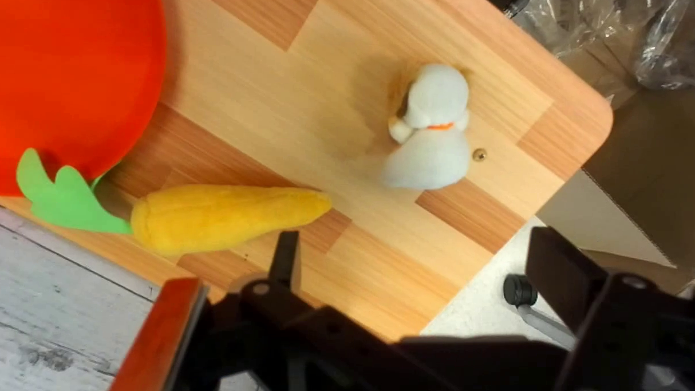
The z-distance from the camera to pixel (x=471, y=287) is 37 inches.
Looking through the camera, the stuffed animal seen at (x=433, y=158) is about 8 inches away.
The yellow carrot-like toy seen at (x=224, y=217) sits 9 inches from the camera.
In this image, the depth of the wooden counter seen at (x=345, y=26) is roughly 8 inches.
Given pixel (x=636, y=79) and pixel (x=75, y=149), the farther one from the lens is pixel (x=636, y=79).
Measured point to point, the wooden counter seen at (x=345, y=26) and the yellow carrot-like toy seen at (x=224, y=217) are 5 inches apart.
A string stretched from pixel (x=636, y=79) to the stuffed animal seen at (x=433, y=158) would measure 32 inches.
